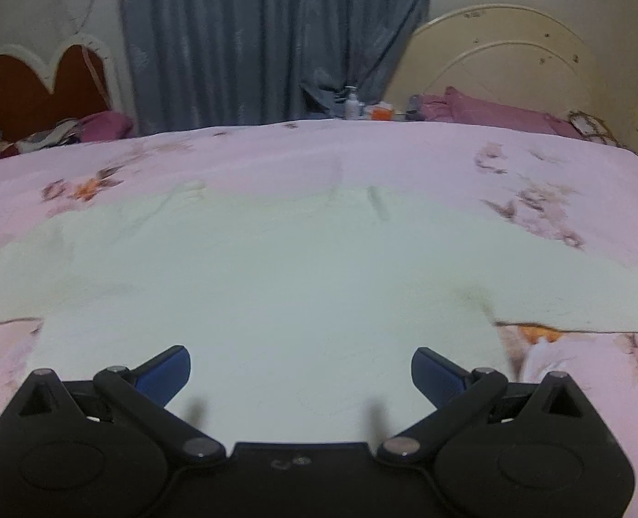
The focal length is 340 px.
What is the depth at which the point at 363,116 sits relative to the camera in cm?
140.1

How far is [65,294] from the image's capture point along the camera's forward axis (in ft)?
0.790

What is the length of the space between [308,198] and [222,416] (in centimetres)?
23.7

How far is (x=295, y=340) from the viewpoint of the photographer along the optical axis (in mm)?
230

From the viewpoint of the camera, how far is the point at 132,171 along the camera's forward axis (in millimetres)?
387

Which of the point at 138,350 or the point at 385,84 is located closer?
the point at 138,350

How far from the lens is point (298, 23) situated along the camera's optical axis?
1.187 m

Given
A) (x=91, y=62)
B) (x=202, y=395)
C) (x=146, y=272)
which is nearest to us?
(x=202, y=395)

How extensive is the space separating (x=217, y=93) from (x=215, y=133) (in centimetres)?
110.5

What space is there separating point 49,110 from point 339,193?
1755 millimetres

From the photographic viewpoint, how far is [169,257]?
11.06 inches

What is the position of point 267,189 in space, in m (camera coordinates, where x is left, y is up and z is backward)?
(0.055, 0.076, -0.363)

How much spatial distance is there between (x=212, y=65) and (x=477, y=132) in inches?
48.59

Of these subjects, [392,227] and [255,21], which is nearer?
[392,227]

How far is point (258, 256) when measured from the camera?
0.949 ft

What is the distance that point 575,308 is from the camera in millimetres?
258

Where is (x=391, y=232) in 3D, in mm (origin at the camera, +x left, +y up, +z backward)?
(-69, 25, -317)

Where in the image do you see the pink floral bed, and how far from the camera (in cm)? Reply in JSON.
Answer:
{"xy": [516, 174], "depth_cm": 43.3}
